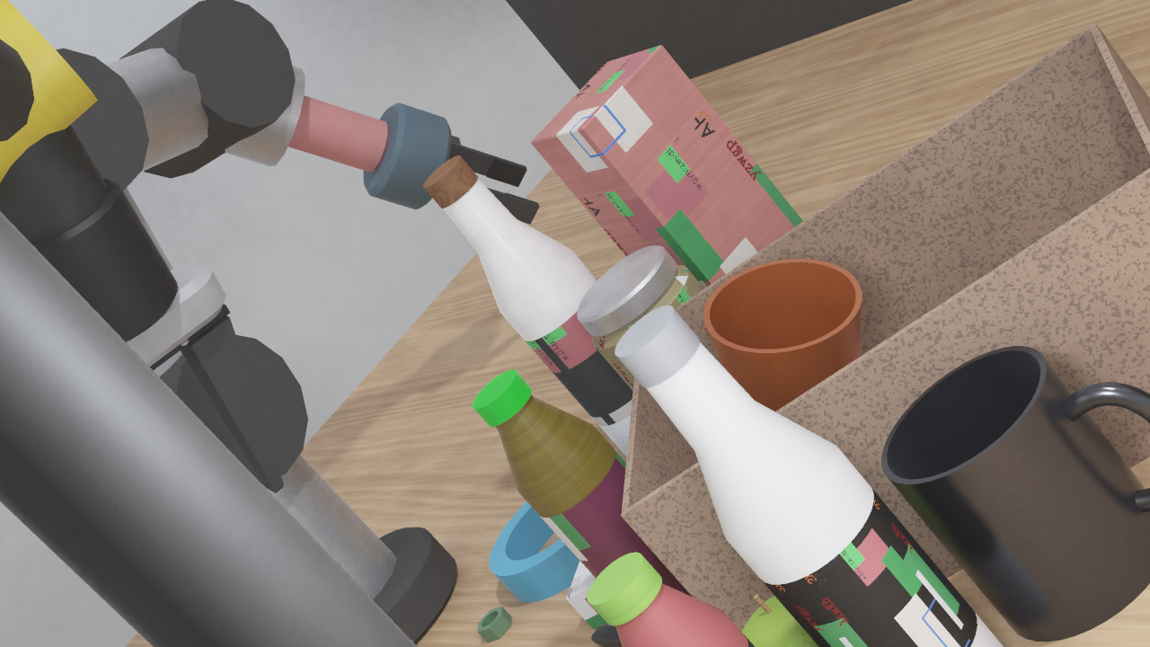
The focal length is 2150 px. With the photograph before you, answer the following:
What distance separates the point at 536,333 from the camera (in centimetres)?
133.4

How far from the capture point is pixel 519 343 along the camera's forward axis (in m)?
1.749

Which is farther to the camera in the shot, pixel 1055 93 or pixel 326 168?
pixel 326 168

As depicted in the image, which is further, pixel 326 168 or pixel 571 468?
pixel 326 168

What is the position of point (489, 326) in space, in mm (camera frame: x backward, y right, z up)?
(-1842, -74, -3)

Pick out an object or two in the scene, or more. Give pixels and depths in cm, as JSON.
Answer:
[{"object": "nut", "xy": [494, 624], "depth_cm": 132.1}, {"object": "cup", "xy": [785, 320], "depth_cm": 110.4}]

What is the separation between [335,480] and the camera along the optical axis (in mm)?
1795

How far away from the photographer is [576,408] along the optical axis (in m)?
1.546

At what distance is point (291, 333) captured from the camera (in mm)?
3559

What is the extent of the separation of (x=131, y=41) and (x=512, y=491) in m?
2.133

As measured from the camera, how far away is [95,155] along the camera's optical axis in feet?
4.419

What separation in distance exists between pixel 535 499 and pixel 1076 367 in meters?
0.302

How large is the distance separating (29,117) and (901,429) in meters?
0.451

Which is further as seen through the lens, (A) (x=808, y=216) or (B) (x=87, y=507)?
(A) (x=808, y=216)

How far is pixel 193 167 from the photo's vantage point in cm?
159.6

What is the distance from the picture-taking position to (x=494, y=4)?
3.734 meters

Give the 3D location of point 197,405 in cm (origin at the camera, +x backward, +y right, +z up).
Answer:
(-134.4, -23.6, -5.1)

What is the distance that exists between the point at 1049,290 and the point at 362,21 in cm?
276.7
